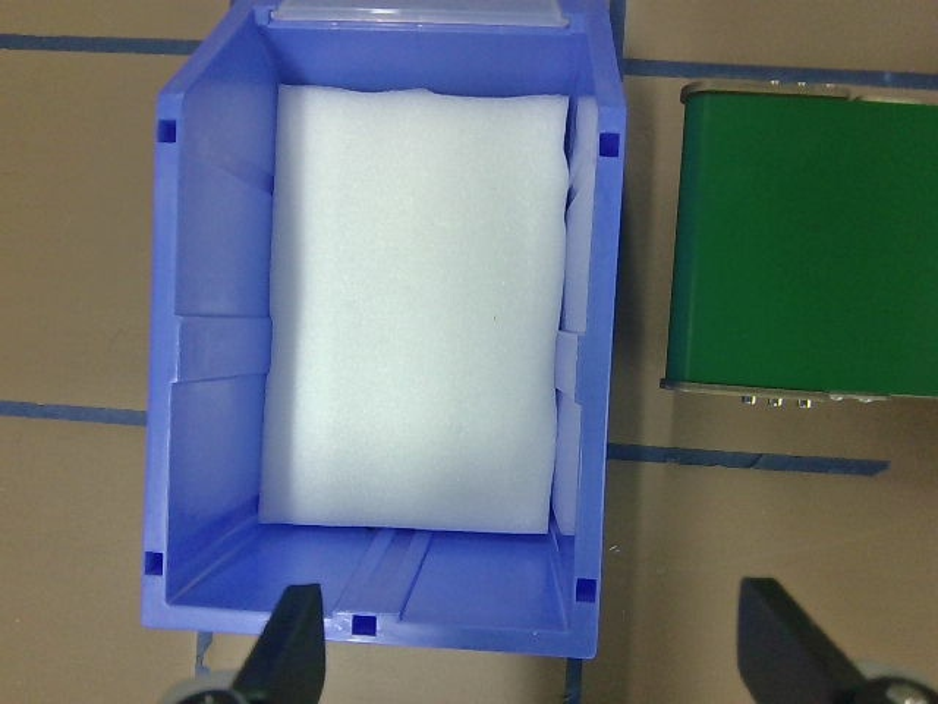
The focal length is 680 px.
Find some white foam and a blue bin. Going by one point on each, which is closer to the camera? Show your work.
White foam: at (418, 255), depth ≈ 38.5 cm
Blue bin: at (402, 587), depth ≈ 32.3 cm
Depths: 32.3 < 38.5
Answer: blue bin
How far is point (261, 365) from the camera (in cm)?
38.0
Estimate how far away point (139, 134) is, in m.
0.427
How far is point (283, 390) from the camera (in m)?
0.388
